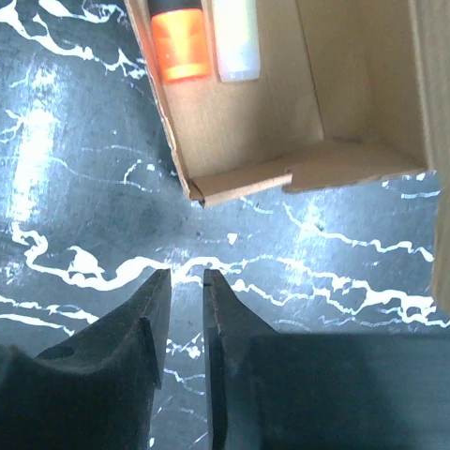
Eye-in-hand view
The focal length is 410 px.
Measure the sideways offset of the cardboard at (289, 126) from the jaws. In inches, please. 2.3 in to the right
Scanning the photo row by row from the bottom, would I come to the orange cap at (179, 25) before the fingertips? Nope
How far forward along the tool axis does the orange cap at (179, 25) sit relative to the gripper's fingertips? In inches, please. About 5.1 in
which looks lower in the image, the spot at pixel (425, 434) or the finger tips The spot at pixel (425, 434)
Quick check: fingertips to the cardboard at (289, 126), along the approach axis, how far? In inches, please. About 4.8 in
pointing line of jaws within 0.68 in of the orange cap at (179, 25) Nope
